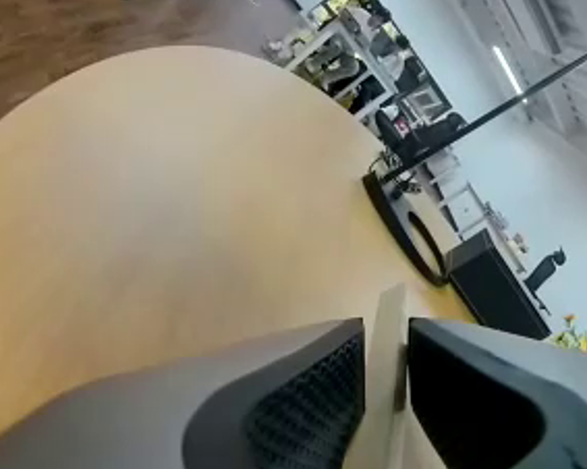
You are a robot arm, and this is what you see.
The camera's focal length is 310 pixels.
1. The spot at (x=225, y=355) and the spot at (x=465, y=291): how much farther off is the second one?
approximately 39.3cm
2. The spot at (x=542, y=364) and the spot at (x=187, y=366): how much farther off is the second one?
approximately 2.2cm
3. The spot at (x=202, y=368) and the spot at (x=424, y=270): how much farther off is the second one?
approximately 35.9cm
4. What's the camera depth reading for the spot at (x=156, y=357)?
approximately 14.7cm
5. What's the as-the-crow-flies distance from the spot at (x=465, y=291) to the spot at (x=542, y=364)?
approximately 48.1cm
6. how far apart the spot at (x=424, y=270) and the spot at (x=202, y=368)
approximately 41.7cm
